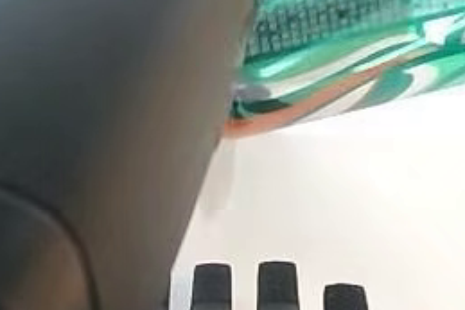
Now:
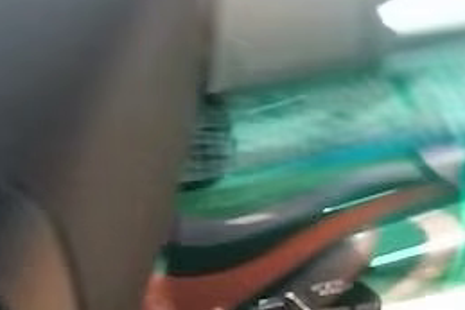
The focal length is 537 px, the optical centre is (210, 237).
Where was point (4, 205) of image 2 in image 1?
on the gripper
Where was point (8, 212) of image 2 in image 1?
on the gripper
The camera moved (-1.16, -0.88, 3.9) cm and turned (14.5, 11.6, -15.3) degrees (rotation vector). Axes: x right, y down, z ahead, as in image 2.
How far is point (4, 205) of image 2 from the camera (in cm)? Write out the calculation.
Same point in image 1: it moves with the camera, so can't triangulate
Estimated depth ~ 4.5 cm
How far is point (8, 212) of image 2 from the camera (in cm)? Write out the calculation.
Same point in image 1: it moves with the camera, so can't triangulate
Estimated depth ~ 4.5 cm
